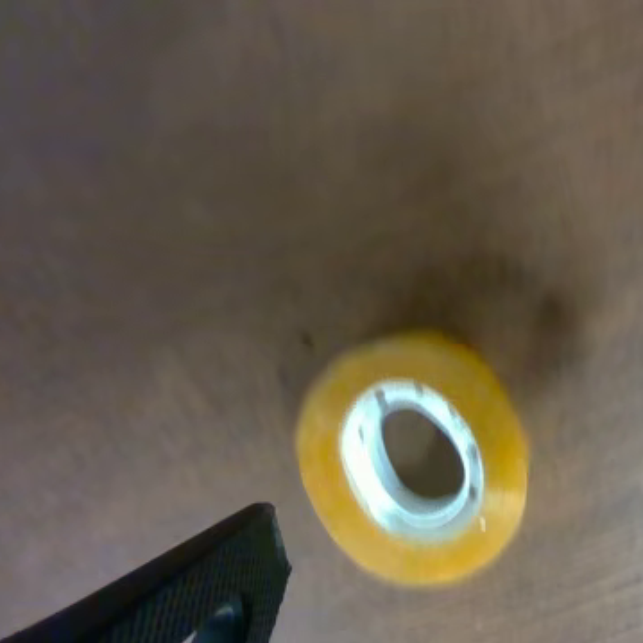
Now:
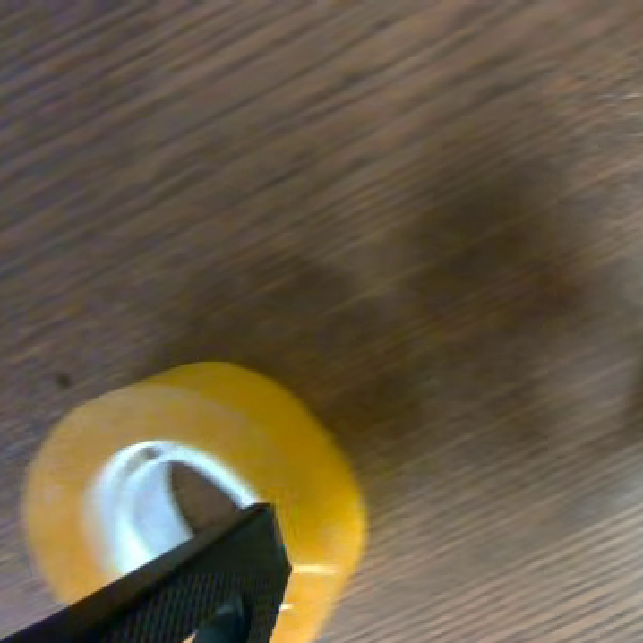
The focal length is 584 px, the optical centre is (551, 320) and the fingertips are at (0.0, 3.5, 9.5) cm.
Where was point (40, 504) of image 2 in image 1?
[310, 427]
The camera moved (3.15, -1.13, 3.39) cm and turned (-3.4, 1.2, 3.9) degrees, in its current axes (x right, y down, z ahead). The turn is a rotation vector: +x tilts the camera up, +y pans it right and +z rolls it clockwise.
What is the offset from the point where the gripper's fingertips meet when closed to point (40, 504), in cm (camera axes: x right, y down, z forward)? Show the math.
Match in image 1: (310, 427)
Lens distortion: small
Corrected for the turn = (310, 427) rotated by (3.4, -1.2, -3.9) degrees = (305, 409)
Shift in x = 305 - 40 = 265 px
Pixels from centre = 305 - 551 = -246 px
Depth = (focal length × move right - pixels from centre × move ahead) / shift = (584 × 3.15 - (-246) × 3.39) / 265 = (1839.6 - (-833.94)) / 265 = 2673.54 / 265 = 10.1 cm
Right of the camera ≈ -9.0 cm
Down from the camera ≈ 3.2 cm
From the fingertips = (right, down, depth) - fingertips = (-9.0, 3.2, 10.1) - (0.0, 3.5, 9.5) = (-9.0, -0.3, 0.6) cm
Would the fingertips close on that exact spot? no
